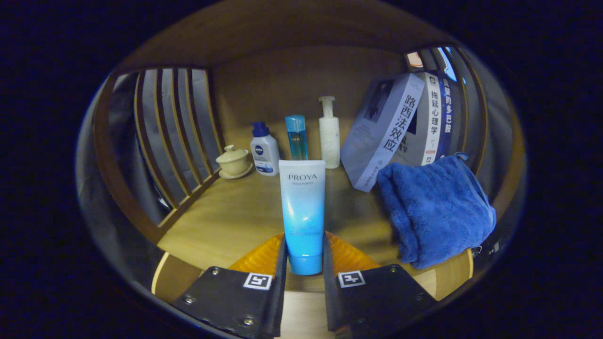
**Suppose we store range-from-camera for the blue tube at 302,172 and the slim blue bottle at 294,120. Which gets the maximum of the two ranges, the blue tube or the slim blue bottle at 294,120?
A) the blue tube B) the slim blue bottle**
B) the slim blue bottle

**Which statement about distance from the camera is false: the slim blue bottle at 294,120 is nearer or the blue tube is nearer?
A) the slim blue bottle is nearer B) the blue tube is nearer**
A) the slim blue bottle is nearer

